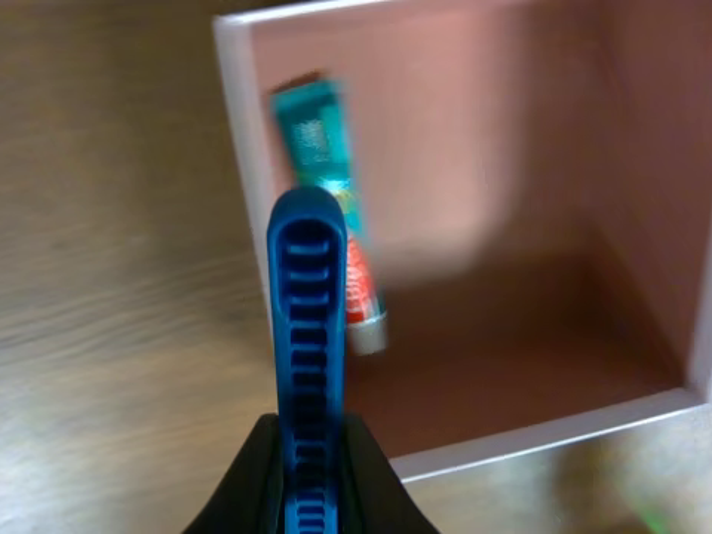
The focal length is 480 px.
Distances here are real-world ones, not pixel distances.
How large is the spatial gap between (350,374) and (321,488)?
0.21 m

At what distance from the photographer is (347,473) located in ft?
0.24

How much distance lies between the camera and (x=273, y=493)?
0.07 m

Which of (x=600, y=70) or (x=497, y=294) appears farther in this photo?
(x=497, y=294)

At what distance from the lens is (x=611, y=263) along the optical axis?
287 mm

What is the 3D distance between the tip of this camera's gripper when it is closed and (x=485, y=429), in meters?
0.17

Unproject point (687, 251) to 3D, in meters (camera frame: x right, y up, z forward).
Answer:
(0.152, 0.007, 0.233)

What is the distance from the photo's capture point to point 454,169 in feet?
0.88

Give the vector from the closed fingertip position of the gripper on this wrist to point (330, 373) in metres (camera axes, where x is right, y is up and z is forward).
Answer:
(0.004, 0.017, -0.017)

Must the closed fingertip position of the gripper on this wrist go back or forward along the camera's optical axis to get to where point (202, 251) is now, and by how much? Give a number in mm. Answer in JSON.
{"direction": "forward", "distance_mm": 156}

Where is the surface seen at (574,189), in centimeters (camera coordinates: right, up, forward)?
(12.6, 4.5, 28.9)

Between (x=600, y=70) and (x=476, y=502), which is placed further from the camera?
(x=476, y=502)

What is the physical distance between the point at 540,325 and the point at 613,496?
0.18 meters

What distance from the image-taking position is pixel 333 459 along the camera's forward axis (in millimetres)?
86

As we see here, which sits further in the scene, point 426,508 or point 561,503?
point 561,503

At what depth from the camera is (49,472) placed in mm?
274

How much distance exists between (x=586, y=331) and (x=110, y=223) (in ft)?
0.93

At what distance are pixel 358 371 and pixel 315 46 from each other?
18.3 cm

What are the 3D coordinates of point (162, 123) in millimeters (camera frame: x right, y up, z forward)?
(-94, 69, 225)

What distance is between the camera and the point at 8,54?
0.658 feet

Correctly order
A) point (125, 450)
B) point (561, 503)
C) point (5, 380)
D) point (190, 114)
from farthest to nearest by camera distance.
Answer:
point (561, 503), point (125, 450), point (5, 380), point (190, 114)

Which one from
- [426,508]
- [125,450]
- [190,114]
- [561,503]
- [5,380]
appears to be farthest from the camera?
[561,503]

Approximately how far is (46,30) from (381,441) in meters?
0.25

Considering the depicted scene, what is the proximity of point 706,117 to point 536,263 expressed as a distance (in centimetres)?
11.5

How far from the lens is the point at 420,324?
29.7cm

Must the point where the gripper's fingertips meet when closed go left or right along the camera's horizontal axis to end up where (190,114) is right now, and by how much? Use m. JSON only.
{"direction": "left", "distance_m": 0.071}

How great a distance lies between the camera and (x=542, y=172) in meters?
0.28
